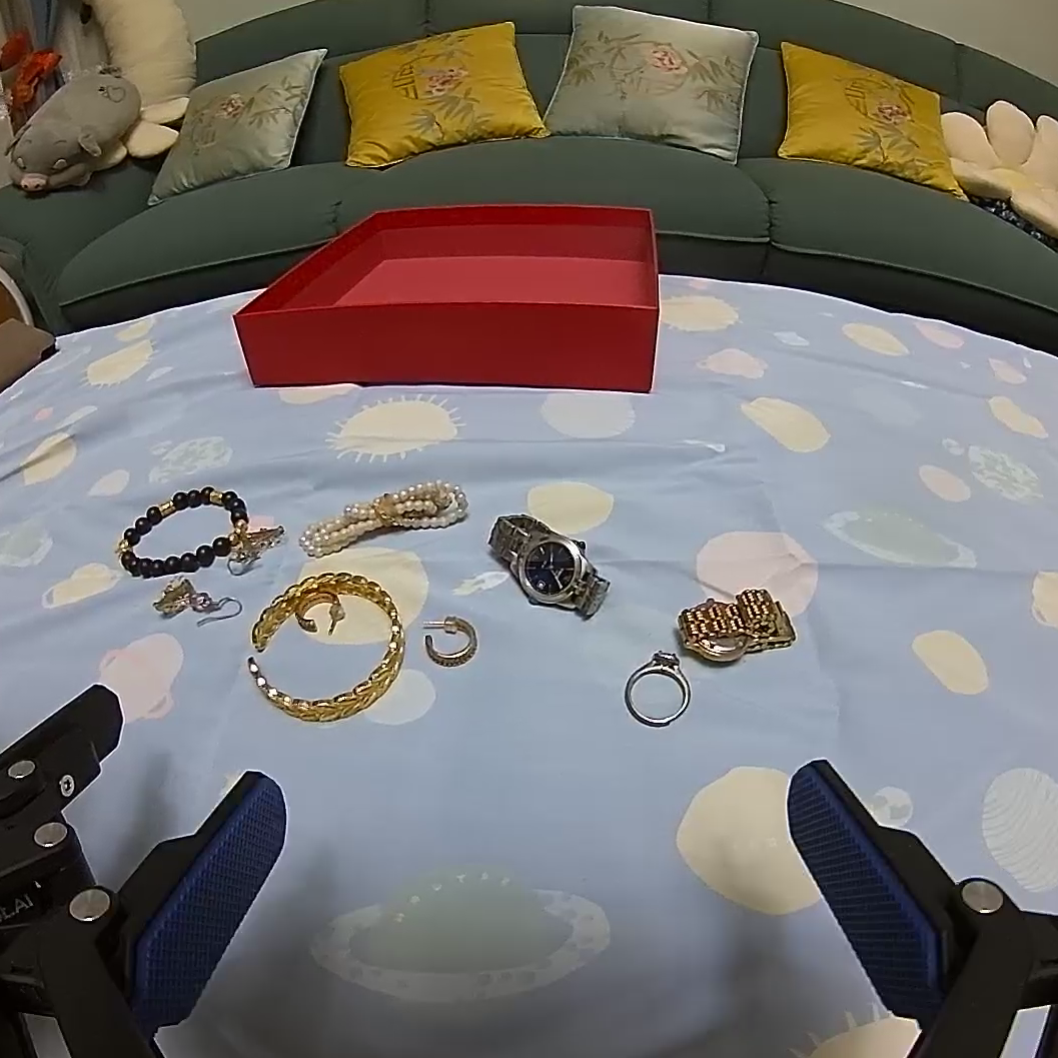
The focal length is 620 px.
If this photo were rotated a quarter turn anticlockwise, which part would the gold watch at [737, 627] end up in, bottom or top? top
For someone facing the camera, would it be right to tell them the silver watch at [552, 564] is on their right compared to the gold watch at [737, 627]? yes
